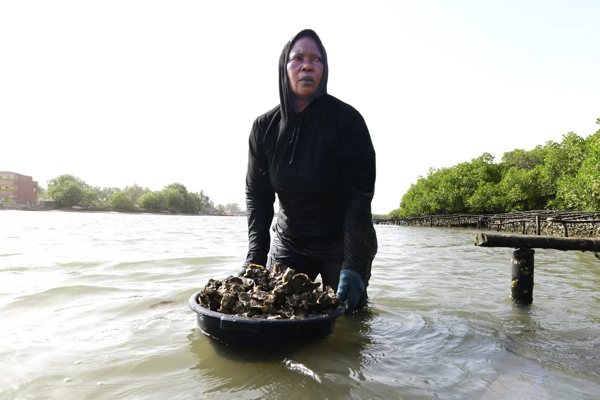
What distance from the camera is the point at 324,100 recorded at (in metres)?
3.04

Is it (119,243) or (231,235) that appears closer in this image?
(119,243)

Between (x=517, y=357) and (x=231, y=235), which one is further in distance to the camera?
(x=231, y=235)

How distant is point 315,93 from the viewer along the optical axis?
3.02 m

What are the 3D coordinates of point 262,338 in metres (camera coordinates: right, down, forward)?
(-0.24, 0.86, 2.36)

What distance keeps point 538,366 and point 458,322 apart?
1057mm

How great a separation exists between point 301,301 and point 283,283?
0.17 metres

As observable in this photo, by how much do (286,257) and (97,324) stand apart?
169 centimetres

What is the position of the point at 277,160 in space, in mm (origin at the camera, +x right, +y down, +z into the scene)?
(-182, -317, 3055)

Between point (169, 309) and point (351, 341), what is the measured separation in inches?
76.6

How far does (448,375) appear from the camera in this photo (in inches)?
89.2

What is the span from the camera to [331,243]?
10.4 feet

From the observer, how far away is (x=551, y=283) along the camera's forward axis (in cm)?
580

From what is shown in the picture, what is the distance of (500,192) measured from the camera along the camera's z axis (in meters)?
40.6

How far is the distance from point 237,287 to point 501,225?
31869 millimetres

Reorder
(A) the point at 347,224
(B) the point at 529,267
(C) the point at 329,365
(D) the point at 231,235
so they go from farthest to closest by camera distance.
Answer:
(D) the point at 231,235 → (B) the point at 529,267 → (A) the point at 347,224 → (C) the point at 329,365

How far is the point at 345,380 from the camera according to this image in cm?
212

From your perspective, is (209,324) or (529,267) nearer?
(209,324)

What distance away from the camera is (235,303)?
2.48 m

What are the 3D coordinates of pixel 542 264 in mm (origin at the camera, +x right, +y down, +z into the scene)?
(5224, 1386, 8133)

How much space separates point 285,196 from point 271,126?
0.60 metres

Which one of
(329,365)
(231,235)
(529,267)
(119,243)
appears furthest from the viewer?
(231,235)

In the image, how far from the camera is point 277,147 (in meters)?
3.06
